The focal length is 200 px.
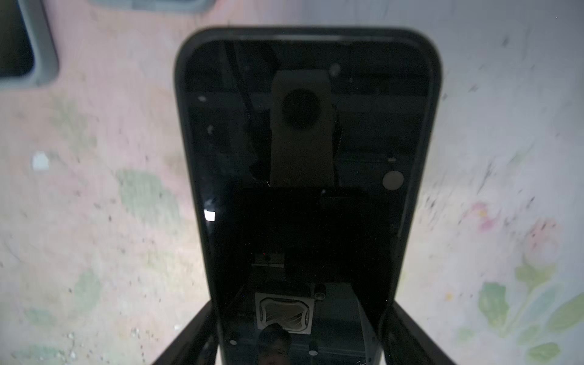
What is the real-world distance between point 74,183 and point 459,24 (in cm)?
26.4

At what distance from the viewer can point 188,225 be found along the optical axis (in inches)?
5.69

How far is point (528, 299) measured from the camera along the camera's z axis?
0.616 ft

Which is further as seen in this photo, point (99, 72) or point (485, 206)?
point (485, 206)

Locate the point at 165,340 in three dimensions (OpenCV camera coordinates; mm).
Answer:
(-104, 110, 163)

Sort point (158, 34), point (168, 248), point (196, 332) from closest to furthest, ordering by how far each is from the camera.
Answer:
point (196, 332) → point (158, 34) → point (168, 248)

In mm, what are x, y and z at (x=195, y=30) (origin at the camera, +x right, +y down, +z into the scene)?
(-59, -87, 119)

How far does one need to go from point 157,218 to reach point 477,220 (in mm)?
240

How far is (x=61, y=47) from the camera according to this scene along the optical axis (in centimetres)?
11.5

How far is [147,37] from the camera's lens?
0.12m

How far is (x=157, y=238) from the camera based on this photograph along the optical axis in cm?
14.4

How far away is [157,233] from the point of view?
5.66 inches

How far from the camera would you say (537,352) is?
205mm

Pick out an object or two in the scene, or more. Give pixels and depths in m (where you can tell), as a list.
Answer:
- flowered table (94, 189): 0.134 m
- black phone (303, 151)

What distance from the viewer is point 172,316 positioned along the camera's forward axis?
159 mm

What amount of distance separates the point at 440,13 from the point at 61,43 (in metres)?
0.22

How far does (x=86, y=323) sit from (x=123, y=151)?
12.8 cm

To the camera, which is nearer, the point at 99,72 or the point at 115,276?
the point at 99,72
